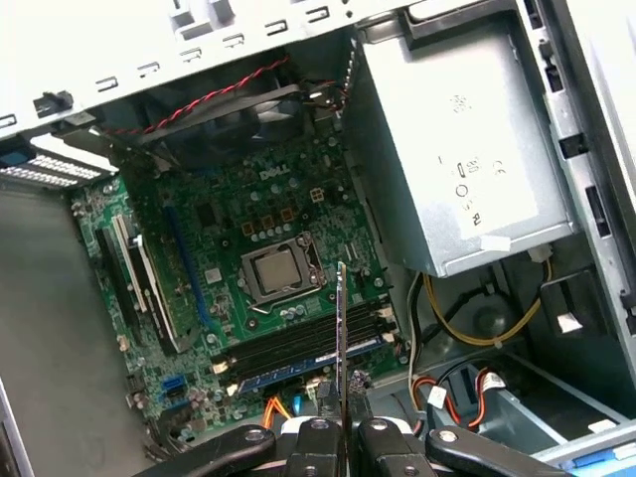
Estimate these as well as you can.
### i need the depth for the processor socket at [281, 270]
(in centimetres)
34.5 cm from the camera.

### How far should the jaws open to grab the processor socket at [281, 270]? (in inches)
About 2.6 in across.

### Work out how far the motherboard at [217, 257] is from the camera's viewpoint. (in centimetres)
35.0 cm.

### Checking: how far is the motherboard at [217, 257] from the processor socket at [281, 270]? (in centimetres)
They're about 5.9 cm apart.

